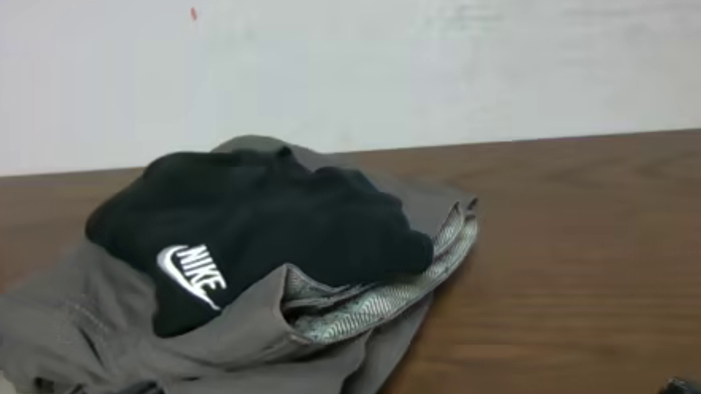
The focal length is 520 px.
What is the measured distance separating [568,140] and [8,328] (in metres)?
0.549

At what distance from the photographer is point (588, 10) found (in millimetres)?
536

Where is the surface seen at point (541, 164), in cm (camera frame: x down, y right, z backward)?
(-3.6, 20.9, -54.6)

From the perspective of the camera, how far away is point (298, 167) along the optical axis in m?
0.414

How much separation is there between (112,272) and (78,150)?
1.305 ft

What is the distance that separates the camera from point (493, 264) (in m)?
0.402

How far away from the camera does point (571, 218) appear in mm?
446

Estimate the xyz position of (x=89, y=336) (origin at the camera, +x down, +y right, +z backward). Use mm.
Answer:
(74, -137, -287)

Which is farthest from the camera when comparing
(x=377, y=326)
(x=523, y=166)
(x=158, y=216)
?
(x=523, y=166)

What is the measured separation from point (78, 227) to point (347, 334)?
39.9cm

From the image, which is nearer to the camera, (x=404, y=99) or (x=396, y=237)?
(x=396, y=237)

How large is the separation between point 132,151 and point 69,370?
42.9 cm

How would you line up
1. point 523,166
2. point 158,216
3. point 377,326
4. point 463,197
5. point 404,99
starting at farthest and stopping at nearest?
point 404,99 → point 523,166 → point 463,197 → point 158,216 → point 377,326

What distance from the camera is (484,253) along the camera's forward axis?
0.417m

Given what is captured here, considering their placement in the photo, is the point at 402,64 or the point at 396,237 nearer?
the point at 396,237

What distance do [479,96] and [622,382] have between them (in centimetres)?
38.1

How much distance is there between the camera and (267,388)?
8.93 inches

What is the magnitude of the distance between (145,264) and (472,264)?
239mm

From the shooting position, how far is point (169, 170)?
36.0 cm

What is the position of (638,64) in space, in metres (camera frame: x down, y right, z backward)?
(-0.151, 0.325, -0.555)

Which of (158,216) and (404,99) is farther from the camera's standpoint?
(404,99)

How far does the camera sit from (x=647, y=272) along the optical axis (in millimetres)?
365

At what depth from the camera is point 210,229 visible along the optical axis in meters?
0.292
